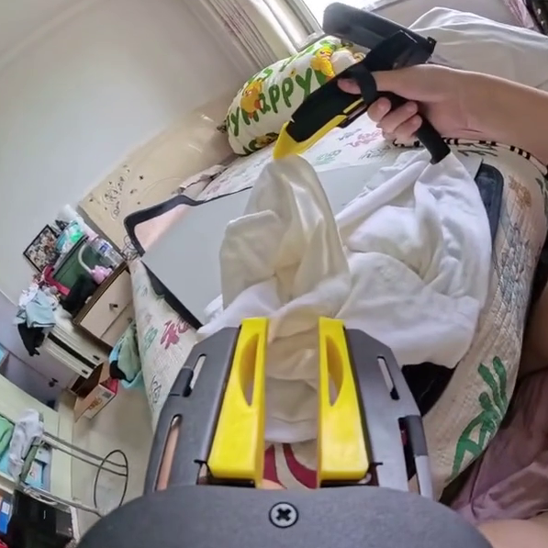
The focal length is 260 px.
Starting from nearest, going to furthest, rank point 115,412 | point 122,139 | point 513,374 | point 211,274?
point 513,374 < point 211,274 < point 115,412 < point 122,139

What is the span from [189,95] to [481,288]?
2922 mm

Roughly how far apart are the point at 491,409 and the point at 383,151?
0.591m

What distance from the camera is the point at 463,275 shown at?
0.216m

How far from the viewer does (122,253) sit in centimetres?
193.5

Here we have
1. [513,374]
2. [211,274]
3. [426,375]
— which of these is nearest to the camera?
[426,375]

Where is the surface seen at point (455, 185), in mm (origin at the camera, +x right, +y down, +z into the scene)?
(263, -140, 315)

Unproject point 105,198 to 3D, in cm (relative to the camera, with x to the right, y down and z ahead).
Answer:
(-152.2, -72.3, 203.6)

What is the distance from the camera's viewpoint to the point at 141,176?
2147 mm

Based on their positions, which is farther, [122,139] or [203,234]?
[122,139]

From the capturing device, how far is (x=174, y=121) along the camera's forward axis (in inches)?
87.24

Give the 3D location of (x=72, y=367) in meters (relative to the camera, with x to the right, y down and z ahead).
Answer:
(-1.645, 0.680, 1.618)

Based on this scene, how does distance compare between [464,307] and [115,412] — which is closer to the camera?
[464,307]

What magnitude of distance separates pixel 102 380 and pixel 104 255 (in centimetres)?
95.6

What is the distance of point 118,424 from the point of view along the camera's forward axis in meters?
1.294

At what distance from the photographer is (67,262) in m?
1.623

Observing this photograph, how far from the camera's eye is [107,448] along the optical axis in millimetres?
1180

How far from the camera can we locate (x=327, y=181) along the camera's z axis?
0.563 m

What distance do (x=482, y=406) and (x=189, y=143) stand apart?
2719 mm

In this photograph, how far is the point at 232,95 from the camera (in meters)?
2.386

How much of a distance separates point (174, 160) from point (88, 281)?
4.318 feet

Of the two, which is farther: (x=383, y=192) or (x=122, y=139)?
(x=122, y=139)

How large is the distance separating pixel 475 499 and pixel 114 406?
2.011m
